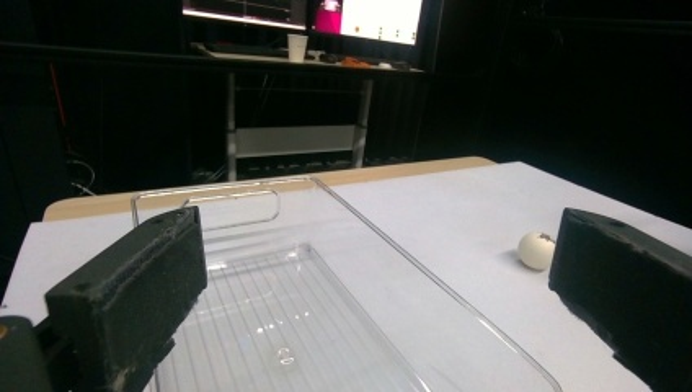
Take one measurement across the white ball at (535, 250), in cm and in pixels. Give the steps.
Real span ≈ 3.6 cm
Edge pixels: (530, 266), (541, 233)
Apparent span = √((541 - 530)² + (266 - 233)²) = 35 px
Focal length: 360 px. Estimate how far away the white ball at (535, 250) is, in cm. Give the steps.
Depth = focal length × real span / apparent span = 360 × 3.6 / 35 = 37.0 cm
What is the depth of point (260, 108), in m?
1.939
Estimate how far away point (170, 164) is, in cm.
139.6
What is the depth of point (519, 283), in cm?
36.4
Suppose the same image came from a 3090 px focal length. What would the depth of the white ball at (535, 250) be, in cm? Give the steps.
Depth = focal length × real span / apparent span = 3090 × 3.6 / 35 = 317.8 cm
